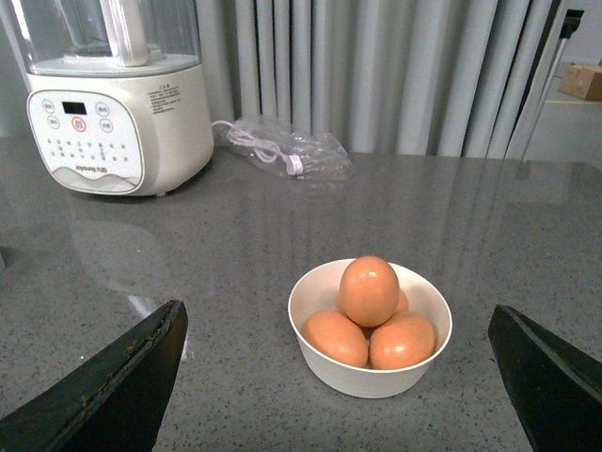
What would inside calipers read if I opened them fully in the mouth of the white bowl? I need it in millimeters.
110 millimetres
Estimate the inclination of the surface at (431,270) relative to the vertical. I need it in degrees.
90°
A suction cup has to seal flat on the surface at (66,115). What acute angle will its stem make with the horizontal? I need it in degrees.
2°
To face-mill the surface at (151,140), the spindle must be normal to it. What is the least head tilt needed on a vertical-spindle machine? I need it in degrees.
88°
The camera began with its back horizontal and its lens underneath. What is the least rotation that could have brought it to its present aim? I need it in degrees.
59°
